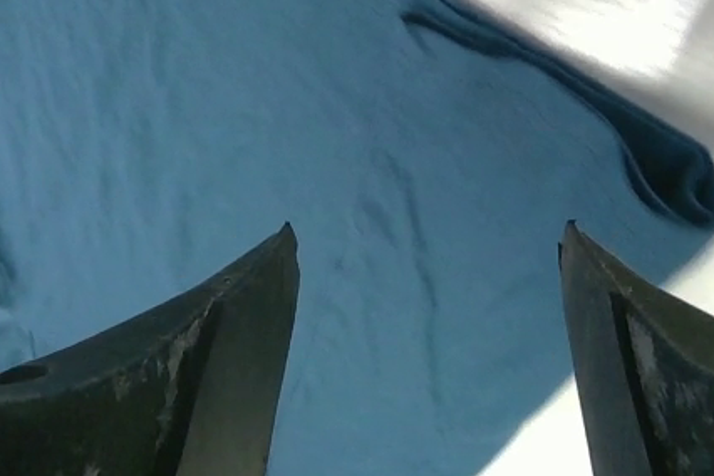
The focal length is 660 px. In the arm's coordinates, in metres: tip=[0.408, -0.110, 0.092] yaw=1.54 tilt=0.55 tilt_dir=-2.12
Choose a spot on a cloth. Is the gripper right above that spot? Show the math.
Cloth: at (188, 64)
Going straight down, the gripper lands at: (545, 105)
Offset right in the image ≈ -0.156 m
Offset up in the image ≈ -0.021 m, after correcting for the viewing angle (in raw pixels, the point is above the landing spot)
Image right, in the arm's axes = (cos(yaw), sin(yaw)) = (cos(1.54), sin(1.54)) = (0.031, 1.000)
Image up, in the arm's axes = (-sin(yaw), cos(yaw)) = (-1.000, 0.031)
Move = offset right * image right + offset up * image up = -0.156 * (0.031, 1.000) + (-0.021) * (-1.000, 0.031) = (0.016, -0.157) m
Target = tip + move = (0.408, -0.110) + (0.016, -0.157) = (0.424, -0.267) m
Distance to move = sqrt(0.016^2 + (-0.157)^2) = 0.158 m
Lined up (within 0.02 m)? 0.158 >= 0.02, so no
